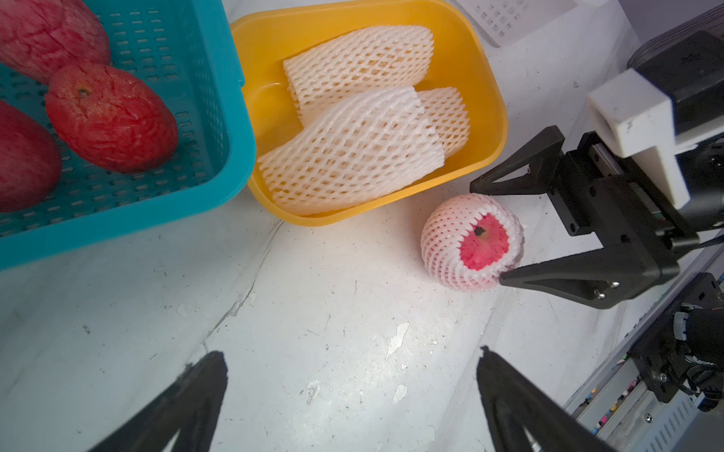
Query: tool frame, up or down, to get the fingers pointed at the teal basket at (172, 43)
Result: up
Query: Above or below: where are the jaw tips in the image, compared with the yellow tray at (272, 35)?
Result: below
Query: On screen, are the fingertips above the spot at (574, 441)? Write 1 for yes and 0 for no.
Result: 1
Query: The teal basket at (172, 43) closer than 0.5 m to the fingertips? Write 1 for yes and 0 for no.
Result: 1
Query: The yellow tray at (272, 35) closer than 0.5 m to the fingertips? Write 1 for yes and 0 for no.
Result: 1
